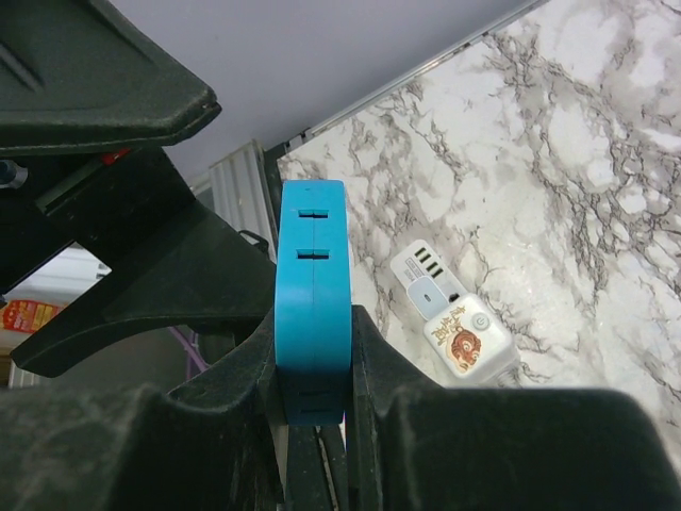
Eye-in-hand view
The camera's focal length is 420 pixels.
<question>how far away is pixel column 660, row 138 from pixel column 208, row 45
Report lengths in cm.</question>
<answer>52.2cm</answer>
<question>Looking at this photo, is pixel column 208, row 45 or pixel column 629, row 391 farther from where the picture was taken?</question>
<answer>pixel column 208, row 45</answer>
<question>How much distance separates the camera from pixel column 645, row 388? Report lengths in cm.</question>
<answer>34.6cm</answer>
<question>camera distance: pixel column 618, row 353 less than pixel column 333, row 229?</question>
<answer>nope</answer>
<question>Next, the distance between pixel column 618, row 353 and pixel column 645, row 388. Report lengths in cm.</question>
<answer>3.2cm</answer>
